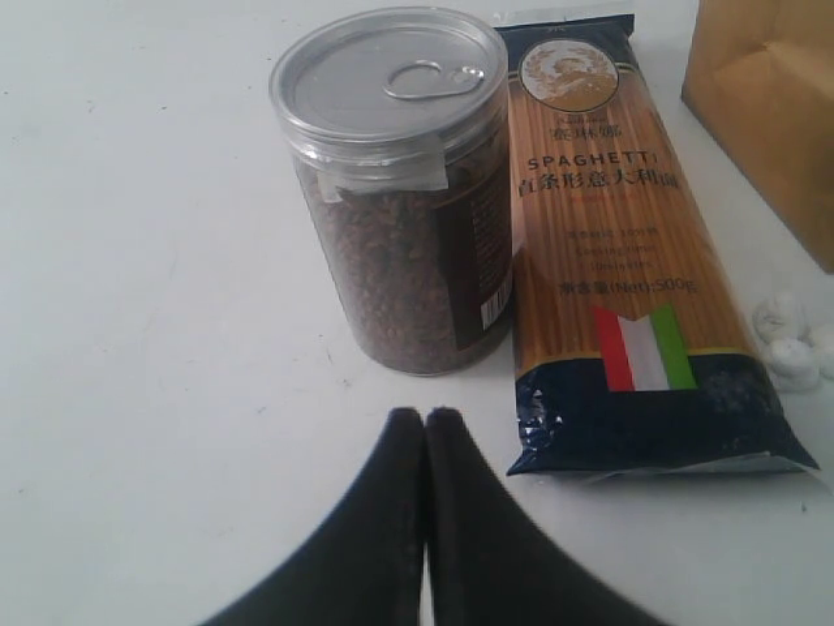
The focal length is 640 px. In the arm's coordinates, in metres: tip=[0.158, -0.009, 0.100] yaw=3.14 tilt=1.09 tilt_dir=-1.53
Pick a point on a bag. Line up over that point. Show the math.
Bag: pixel (760, 72)
Spot straight below the gripper: (450, 622)
Offset right in the picture ≈ 0.142 m
Offset up in the picture ≈ 0.196 m
Picture right, in the arm's axes = (cos(yaw), sin(yaw)) = (cos(3.14), sin(3.14)) = (-1.000, 0.002)
Picture up, in the arm's axes = (-sin(yaw), cos(yaw)) = (-0.002, -1.000)
Move = offset right * picture right + offset up * picture up = 0.142 * (-1.000, 0.002) + 0.196 * (-0.002, -1.000) = (-0.142, -0.196) m
Goal = tip + move = (0.158, -0.009) + (-0.142, -0.196) = (0.016, -0.205) m
Distance to move = sqrt((-0.142)^2 + (-0.196)^2) = 0.242 m
Already lined up (within 0.02 m)? 0.242 >= 0.02, so no
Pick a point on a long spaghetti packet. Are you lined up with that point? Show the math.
Long spaghetti packet: pixel (641, 374)
Spot straight below the gripper: (450, 622)
Offset right in the picture ≈ 0.069 m
Offset up in the picture ≈ 0.069 m
Picture right, in the arm's axes = (cos(yaw), sin(yaw)) = (cos(3.14), sin(3.14)) = (-1.000, 0.002)
Picture up, in the arm's axes = (-sin(yaw), cos(yaw)) = (-0.002, -1.000)
Move = offset right * picture right + offset up * picture up = 0.069 * (-1.000, 0.002) + 0.069 * (-0.002, -1.000) = (-0.069, -0.069) m
Goal = tip + move = (0.158, -0.009) + (-0.069, -0.069) = (0.089, -0.078) m
Distance to move = sqrt((-0.069)^2 + (-0.069)^2) = 0.098 m
Lined up (within 0.02 m)? 0.098 >= 0.02, so no
